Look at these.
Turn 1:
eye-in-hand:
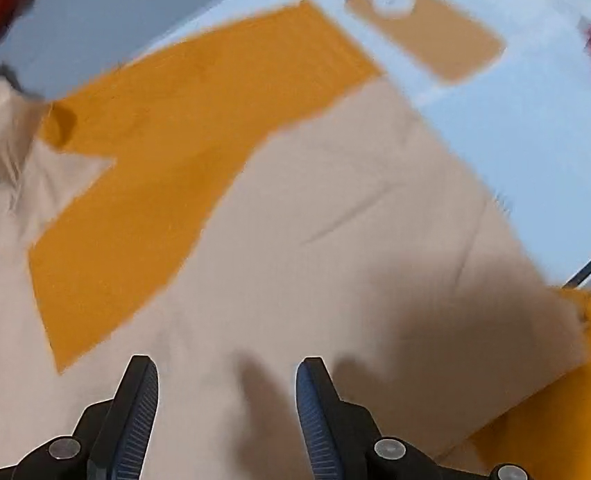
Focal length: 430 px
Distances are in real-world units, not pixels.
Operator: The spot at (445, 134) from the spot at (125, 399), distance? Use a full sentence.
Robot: In the real scene, the spot at (445, 134) and the spot at (125, 399) are separated by 0.198 metres, point to point.
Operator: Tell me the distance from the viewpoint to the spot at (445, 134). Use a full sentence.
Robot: The distance between the lens and the spot at (445, 134) is 0.215 metres.
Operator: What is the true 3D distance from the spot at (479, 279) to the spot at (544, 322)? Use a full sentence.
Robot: A straight line from the spot at (479, 279) to the spot at (544, 322) would be 0.034 metres long.
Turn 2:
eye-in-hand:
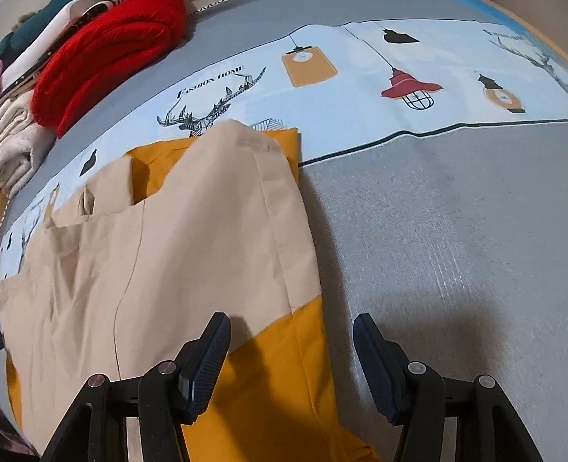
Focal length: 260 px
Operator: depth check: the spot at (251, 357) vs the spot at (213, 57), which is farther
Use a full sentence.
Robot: Looking at the spot at (251, 357) and the spot at (213, 57), the one further back is the spot at (213, 57).
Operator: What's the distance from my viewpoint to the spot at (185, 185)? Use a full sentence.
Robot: Seen from the camera, the spot at (185, 185) lies at a depth of 0.175 metres.
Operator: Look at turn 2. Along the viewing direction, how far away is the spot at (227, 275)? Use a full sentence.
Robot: In camera coordinates, the spot at (227, 275) has a depth of 0.150 metres.
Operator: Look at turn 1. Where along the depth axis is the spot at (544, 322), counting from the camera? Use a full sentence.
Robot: The depth of the spot at (544, 322) is 0.152 metres.
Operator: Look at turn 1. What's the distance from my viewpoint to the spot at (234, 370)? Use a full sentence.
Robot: From the lens, the spot at (234, 370) is about 0.185 metres away.
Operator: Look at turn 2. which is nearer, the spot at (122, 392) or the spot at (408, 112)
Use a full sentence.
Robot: Comparing the spot at (122, 392) with the spot at (408, 112), the nearer to the camera is the spot at (122, 392).
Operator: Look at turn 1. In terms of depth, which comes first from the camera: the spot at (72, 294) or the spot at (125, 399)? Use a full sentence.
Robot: Between the spot at (72, 294) and the spot at (125, 399), the lens is nearest to the spot at (125, 399).
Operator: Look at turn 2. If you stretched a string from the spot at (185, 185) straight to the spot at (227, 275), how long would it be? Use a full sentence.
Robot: The straight-line distance between the spot at (185, 185) and the spot at (227, 275) is 0.074 metres.
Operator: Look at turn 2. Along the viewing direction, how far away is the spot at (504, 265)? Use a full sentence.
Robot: From where the picture was taken, the spot at (504, 265) is about 0.132 metres away.
